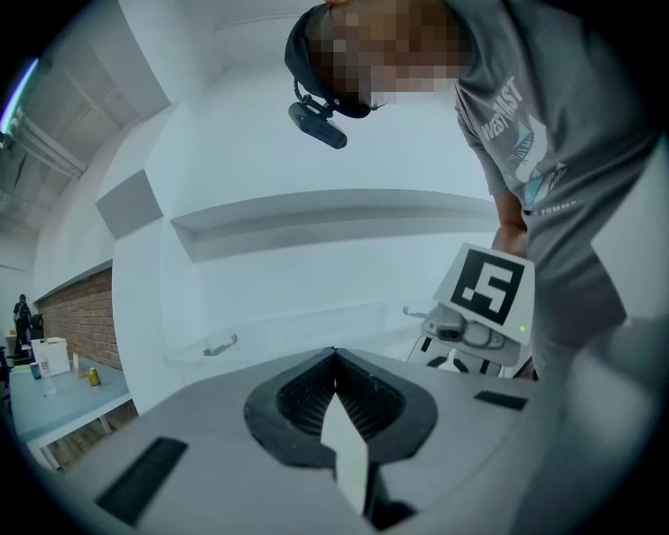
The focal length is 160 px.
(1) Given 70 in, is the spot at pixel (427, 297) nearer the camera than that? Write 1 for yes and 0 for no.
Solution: 1
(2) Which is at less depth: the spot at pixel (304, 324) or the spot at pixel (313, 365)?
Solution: The spot at pixel (313, 365)
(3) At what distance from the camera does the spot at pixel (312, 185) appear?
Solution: 20.4 in
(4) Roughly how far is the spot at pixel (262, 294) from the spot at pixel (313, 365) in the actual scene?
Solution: 23.4 in
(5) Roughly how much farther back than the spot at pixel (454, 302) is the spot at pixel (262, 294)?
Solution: 19.2 in
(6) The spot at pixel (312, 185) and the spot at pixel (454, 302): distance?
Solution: 21.6 in
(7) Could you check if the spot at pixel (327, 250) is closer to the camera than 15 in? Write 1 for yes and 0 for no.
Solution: 0
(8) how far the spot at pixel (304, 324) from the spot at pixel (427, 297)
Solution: 23.5 in
